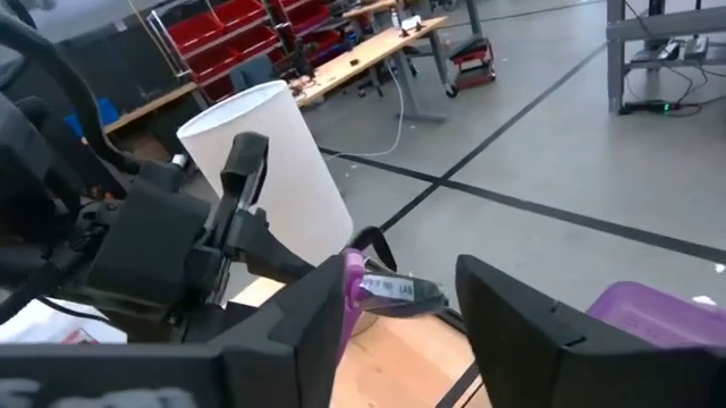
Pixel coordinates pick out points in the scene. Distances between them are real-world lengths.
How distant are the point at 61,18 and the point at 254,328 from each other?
524.6 centimetres

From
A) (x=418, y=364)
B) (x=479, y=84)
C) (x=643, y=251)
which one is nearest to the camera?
(x=418, y=364)

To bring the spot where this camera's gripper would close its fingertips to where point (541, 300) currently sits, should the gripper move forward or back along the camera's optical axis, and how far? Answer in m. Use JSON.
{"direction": "back", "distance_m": 0.035}

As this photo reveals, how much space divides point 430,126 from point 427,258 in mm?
1630

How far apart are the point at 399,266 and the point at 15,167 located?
1.890m

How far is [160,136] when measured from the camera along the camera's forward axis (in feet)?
12.473

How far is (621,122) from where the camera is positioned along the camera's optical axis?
2.258 m

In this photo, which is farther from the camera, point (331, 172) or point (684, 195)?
point (331, 172)

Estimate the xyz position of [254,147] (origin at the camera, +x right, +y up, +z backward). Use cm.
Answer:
(-6.8, 3.6, -22.8)

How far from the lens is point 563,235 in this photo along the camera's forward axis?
68.05 inches

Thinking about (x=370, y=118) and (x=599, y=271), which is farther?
(x=370, y=118)

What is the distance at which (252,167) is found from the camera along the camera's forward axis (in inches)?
8.85

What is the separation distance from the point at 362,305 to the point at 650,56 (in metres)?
2.902

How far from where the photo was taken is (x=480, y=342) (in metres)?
0.088

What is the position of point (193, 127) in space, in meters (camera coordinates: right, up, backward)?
(-0.211, 0.098, -0.452)

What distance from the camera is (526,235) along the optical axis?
1816 mm

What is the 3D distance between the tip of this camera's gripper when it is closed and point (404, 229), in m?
2.127

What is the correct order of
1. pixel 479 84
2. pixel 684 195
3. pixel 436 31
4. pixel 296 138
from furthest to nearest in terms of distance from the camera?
pixel 479 84, pixel 436 31, pixel 684 195, pixel 296 138

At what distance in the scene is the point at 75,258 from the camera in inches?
7.14

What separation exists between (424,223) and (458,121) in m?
1.285

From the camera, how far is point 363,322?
0.625 m

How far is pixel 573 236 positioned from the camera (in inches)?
66.92

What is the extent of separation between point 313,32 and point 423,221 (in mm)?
3187

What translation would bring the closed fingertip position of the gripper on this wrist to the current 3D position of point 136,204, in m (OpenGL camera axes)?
(-0.106, 0.019, -0.043)

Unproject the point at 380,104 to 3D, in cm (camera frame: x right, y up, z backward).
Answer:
(18.3, 114.5, -413.4)

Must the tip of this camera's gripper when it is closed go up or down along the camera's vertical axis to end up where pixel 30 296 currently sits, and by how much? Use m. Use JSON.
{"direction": "down", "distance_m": 0.027}

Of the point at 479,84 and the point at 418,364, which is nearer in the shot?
the point at 418,364
